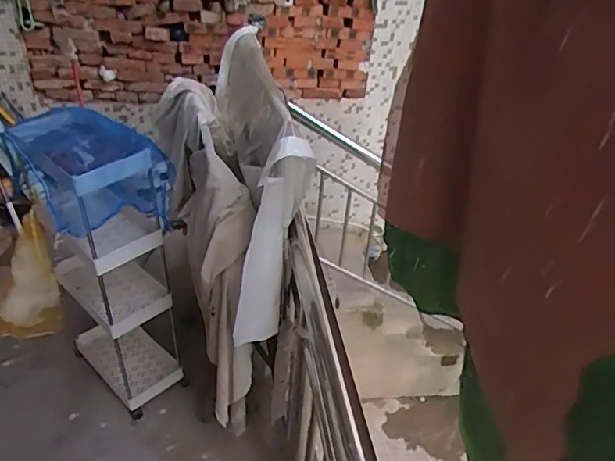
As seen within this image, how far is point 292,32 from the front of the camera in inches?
86.58

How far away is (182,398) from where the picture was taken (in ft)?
5.657

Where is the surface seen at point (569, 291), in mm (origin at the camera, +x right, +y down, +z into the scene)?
(414, 96, 867)

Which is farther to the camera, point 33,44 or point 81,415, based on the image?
point 33,44

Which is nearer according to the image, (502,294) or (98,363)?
(502,294)

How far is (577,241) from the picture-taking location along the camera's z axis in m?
0.846

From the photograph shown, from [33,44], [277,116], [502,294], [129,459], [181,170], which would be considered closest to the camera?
[502,294]

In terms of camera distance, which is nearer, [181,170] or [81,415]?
[181,170]

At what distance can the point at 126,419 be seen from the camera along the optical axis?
5.385 ft

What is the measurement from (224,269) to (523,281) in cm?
62.2

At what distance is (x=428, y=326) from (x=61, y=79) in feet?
6.726

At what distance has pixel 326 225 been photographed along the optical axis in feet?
9.481

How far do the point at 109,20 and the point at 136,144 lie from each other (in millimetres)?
886

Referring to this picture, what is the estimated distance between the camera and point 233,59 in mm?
1497

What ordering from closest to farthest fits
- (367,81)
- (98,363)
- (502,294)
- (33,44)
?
(502,294)
(98,363)
(33,44)
(367,81)

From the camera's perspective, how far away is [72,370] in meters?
1.735

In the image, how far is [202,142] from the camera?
49.63 inches

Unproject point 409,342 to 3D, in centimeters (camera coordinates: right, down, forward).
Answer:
(51.3, 56.6, 269.7)

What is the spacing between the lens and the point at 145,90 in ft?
7.233

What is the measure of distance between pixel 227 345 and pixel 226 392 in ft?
0.518

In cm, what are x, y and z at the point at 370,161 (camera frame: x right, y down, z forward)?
(27.0, -30.2, 232.0)

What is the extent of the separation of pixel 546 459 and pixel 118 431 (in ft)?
4.071

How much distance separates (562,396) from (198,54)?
1862mm
